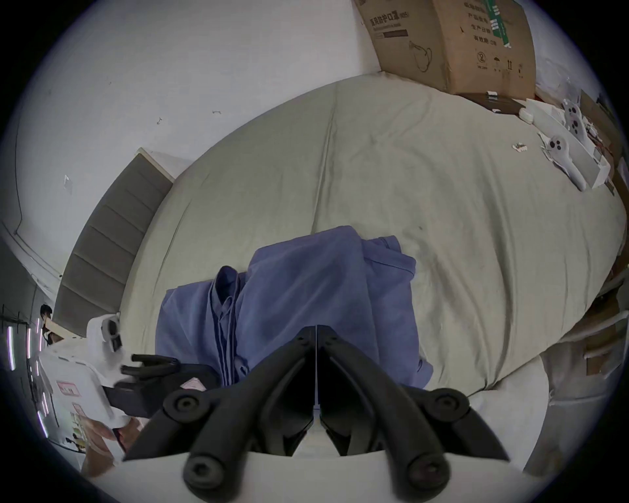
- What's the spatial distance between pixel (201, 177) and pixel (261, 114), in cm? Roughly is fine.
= 54
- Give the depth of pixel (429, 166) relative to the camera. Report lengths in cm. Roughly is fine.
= 22
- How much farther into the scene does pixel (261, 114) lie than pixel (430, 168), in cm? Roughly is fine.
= 61
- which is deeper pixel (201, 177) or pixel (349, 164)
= pixel (201, 177)
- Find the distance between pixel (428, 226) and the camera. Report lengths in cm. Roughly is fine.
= 18
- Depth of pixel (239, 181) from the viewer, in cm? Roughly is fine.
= 42
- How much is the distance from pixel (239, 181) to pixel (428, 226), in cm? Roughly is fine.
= 42
